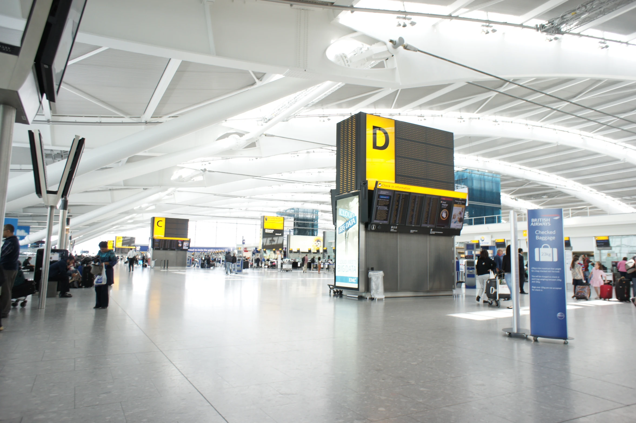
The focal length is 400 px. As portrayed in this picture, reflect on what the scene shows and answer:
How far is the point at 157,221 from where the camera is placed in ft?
143

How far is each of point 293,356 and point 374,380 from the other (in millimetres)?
1174

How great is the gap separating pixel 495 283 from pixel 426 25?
27.3 ft

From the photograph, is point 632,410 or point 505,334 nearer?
point 632,410

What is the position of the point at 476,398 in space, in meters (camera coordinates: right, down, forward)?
(1.29, 1.53, 3.30)

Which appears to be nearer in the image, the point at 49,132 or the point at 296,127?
the point at 49,132

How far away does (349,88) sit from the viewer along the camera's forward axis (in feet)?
59.7

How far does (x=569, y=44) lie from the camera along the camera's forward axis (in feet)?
48.9

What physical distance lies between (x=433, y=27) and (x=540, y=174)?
29615mm

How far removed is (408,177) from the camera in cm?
1392

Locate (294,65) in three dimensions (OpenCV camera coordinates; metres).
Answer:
(-0.62, -3.78, 10.48)

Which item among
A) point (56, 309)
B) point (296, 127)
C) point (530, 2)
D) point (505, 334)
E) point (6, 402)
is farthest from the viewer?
point (296, 127)

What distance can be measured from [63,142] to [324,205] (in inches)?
1881

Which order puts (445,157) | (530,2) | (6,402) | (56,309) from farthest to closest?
1. (445,157)
2. (530,2)
3. (56,309)
4. (6,402)

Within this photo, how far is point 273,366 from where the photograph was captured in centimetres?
417

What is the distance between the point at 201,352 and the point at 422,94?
18018 mm

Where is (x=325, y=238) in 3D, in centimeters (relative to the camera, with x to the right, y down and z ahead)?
(97, 352, 5191)

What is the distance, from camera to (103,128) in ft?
54.7

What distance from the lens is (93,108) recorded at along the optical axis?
48.3 ft

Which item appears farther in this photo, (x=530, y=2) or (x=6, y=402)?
(x=530, y=2)

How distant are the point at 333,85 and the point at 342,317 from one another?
10.4 metres

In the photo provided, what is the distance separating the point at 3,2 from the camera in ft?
10.9

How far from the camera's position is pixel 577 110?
918 inches
